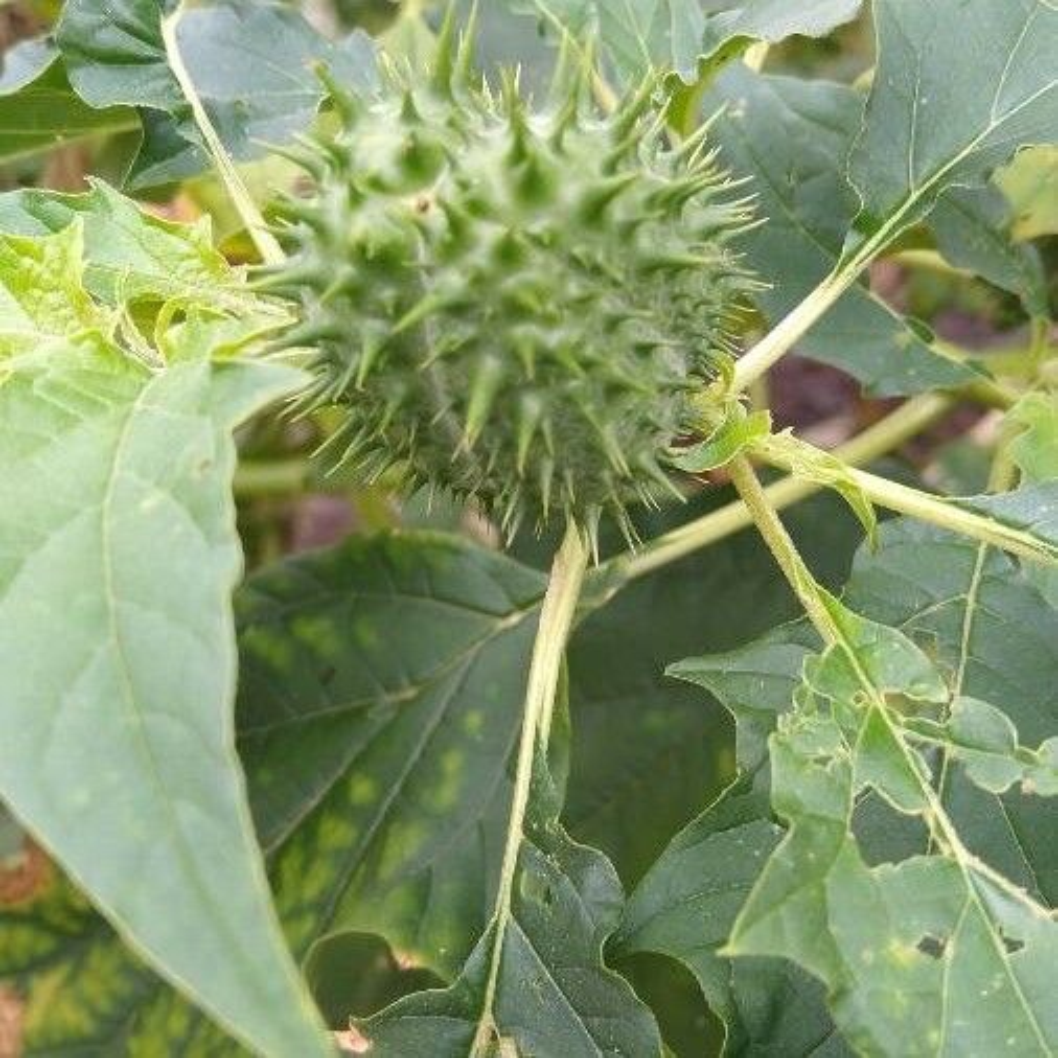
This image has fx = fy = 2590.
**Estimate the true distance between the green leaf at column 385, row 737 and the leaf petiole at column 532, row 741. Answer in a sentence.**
The green leaf at column 385, row 737 and the leaf petiole at column 532, row 741 sit about 52 mm from each other.

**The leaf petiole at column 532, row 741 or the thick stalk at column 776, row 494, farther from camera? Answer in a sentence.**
In this photo, of the leaf petiole at column 532, row 741 and the thick stalk at column 776, row 494, the more distant one is the thick stalk.

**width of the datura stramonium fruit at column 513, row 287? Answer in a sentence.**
Edge to edge, the datura stramonium fruit at column 513, row 287 spans 42 mm.

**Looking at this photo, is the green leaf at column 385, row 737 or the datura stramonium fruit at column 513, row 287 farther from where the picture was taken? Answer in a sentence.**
Comparing how far the green leaf at column 385, row 737 and the datura stramonium fruit at column 513, row 287 are from the camera, the farther is the green leaf.

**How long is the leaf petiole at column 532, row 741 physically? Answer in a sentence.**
The longest side of the leaf petiole at column 532, row 741 is approximately 52 mm.

